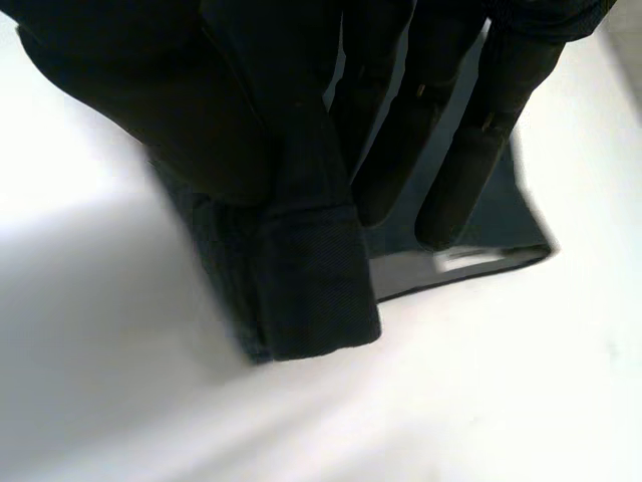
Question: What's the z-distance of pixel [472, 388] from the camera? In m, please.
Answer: ~0.277 m

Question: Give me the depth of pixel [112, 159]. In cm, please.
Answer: ~20.3 cm

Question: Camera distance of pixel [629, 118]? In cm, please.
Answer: ~60.6 cm

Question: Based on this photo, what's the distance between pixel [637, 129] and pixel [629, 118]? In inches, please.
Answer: ~0.9 in

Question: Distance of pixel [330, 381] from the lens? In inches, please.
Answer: ~8.8 in

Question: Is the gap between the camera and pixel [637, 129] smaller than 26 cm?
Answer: no

